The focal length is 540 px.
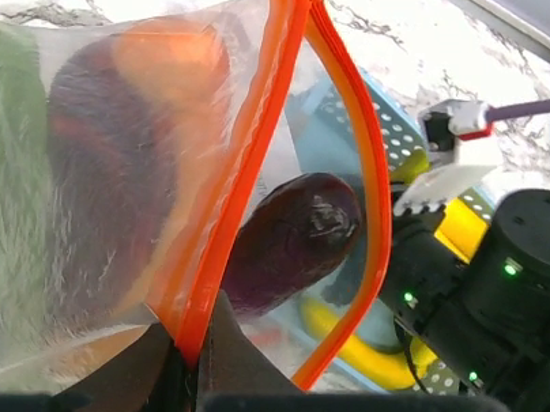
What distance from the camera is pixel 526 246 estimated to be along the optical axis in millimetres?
261

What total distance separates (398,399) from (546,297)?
0.865 feet

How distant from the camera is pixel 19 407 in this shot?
0.031 m

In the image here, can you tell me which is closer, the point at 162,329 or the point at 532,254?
the point at 162,329

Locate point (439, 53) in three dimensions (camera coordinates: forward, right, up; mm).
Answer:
(615, 179, 167)

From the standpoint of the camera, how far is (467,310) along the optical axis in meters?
0.309

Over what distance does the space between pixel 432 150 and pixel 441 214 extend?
5.7cm

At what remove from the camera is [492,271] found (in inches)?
10.97

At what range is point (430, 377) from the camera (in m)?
0.535

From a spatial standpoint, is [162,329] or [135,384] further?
[162,329]

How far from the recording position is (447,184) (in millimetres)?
345

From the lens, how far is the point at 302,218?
21.9cm

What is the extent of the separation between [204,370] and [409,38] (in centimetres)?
56.8

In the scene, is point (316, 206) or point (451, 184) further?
point (451, 184)

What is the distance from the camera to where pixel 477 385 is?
1.009 ft

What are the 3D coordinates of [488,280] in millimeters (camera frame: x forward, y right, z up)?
(283, 109, -39)

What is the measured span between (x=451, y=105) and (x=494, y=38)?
1.246 feet

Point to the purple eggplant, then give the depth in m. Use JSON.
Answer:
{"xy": [294, 242], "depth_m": 0.220}

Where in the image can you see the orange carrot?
[172, 56]
